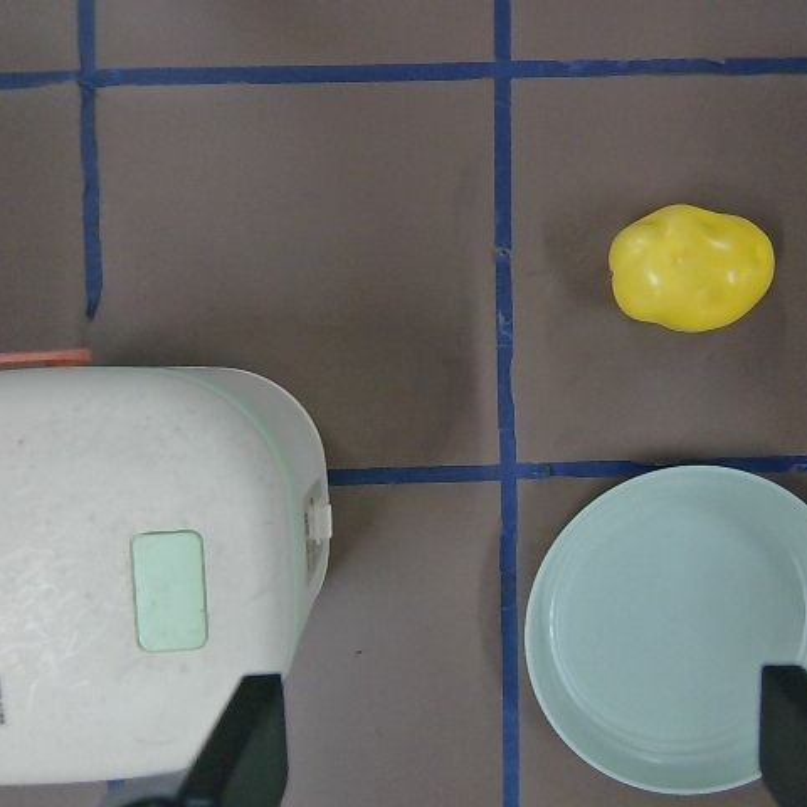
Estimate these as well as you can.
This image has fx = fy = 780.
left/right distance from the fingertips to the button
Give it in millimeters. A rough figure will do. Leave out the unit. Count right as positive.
-121
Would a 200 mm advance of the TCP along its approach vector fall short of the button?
No.
